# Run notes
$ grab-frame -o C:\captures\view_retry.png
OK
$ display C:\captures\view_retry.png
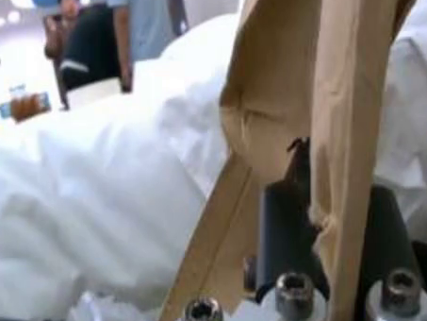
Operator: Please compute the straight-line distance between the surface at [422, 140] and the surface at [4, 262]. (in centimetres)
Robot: Roughly 51.4 centimeters in a straight line.
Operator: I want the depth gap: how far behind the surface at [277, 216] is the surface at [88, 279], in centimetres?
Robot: Looks like 38.3 centimeters.
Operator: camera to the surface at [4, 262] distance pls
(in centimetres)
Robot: The depth is 49.5 centimeters.
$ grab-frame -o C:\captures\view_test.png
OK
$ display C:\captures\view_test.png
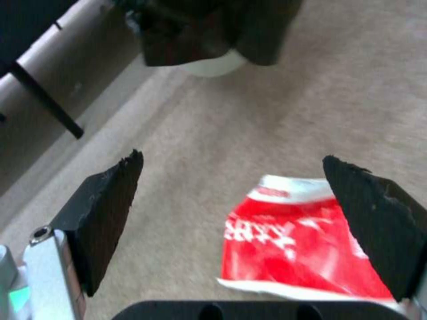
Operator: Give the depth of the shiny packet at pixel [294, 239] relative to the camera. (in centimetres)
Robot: Its depth is about 21.4 centimeters.
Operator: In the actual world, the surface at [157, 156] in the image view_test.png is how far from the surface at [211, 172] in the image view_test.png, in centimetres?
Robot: ~13.0 centimeters
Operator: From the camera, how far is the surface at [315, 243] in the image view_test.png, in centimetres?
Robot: Close to 20.4 centimeters.
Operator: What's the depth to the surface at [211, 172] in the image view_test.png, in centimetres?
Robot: The depth is 33.5 centimeters.
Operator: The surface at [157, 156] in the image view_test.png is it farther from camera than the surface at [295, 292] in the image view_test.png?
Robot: Yes
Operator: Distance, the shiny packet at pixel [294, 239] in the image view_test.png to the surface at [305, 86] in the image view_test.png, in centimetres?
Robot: Around 19.8 centimeters, point to point.
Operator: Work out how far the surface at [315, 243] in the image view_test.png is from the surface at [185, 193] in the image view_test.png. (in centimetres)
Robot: I get 19.6 centimeters.
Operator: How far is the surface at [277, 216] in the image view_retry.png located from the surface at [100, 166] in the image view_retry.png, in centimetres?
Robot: Roughly 41.5 centimeters.
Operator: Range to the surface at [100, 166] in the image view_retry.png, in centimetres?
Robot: That's 51.1 centimeters.
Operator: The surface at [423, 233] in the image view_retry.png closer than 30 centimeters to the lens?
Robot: No
